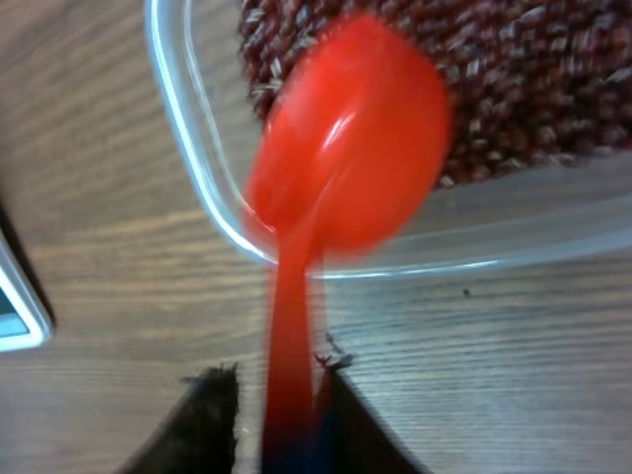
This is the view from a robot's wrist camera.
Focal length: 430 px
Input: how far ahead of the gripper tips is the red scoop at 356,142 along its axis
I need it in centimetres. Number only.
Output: 4.3
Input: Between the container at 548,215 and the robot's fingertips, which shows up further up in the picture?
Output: the container at 548,215
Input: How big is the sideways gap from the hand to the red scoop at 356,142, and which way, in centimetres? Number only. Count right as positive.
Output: 1.9
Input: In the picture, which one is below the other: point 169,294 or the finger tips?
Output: the finger tips
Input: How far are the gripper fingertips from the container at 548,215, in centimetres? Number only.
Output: 14.0
